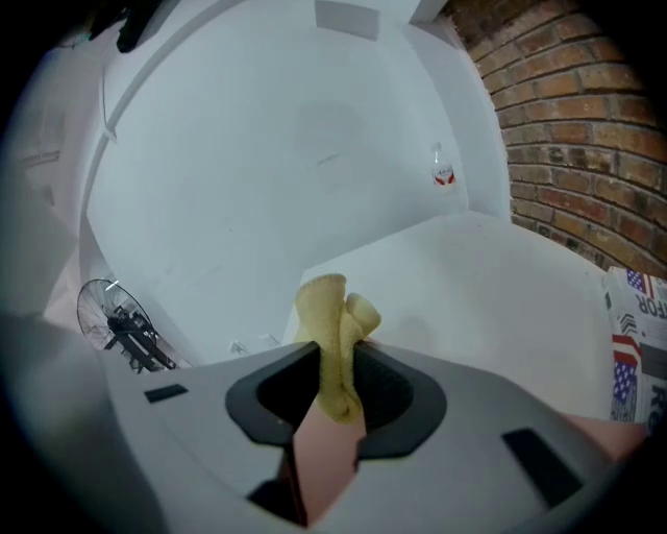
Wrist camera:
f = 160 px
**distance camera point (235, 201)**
52.8 centimeters

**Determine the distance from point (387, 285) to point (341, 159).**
43.5 centimeters

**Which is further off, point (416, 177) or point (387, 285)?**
point (416, 177)

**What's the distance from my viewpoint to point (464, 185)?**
37.8 centimeters

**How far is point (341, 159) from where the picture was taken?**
46.8 centimeters

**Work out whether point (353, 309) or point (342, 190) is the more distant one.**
point (342, 190)

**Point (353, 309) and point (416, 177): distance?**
56.4 centimeters

